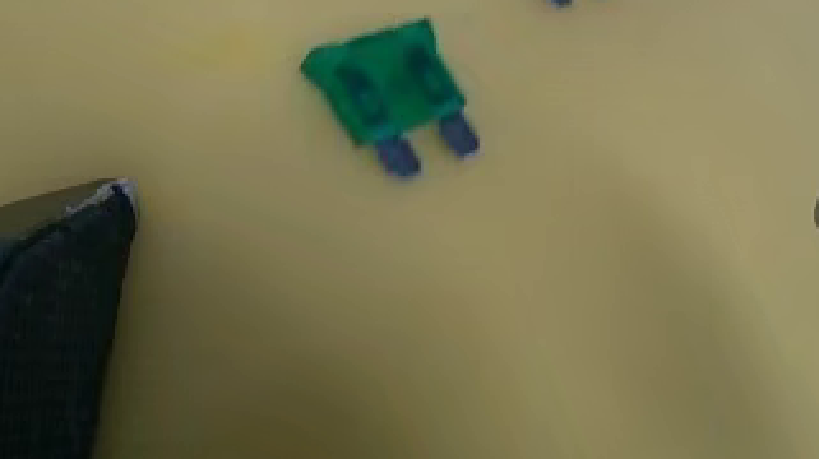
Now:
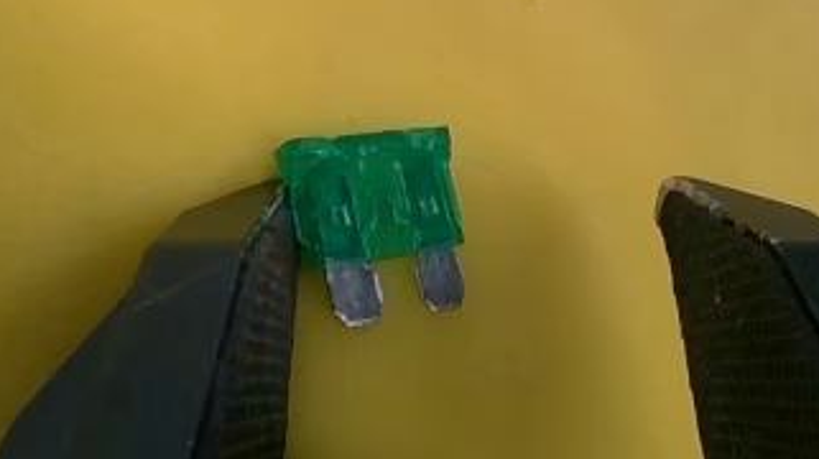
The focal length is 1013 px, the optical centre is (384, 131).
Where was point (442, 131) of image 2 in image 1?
moved
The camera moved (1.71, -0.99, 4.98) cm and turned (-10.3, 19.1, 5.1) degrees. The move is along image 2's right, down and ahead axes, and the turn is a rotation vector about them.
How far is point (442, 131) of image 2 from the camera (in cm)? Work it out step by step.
Same point in image 1: it moved, so can't triangulate
Depth ~ 10.5 cm
